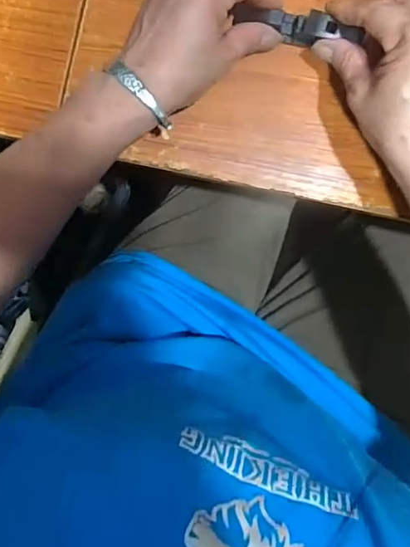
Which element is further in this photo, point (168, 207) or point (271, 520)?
point (168, 207)

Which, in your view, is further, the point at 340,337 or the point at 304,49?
the point at 340,337

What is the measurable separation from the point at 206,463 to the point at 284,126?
23.0 cm

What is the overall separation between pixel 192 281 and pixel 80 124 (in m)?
0.208

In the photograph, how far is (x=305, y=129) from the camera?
1.186 feet

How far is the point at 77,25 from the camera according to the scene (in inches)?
13.76

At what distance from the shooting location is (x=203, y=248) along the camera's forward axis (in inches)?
19.07

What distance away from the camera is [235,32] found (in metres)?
0.323

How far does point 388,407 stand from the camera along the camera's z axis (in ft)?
1.647

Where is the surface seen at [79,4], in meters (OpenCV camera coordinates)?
(-0.098, -0.208, 0.347)

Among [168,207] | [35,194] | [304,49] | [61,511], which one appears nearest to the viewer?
[61,511]

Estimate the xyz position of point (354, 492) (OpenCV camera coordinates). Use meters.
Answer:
(0.076, 0.108, 0.285)

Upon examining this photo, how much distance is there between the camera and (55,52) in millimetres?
357

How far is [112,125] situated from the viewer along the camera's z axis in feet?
0.977

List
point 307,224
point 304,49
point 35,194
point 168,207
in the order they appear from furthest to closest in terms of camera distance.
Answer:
point 307,224 → point 168,207 → point 304,49 → point 35,194

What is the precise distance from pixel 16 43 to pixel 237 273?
0.973 feet

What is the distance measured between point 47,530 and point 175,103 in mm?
233

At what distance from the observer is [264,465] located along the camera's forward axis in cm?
28.8

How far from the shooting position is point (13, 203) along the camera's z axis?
11.44 inches

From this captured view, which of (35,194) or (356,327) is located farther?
(356,327)

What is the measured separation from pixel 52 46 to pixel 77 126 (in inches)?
4.48

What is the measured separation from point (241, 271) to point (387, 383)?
16.9 cm

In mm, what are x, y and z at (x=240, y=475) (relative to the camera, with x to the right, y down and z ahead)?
(17, 99, 279)
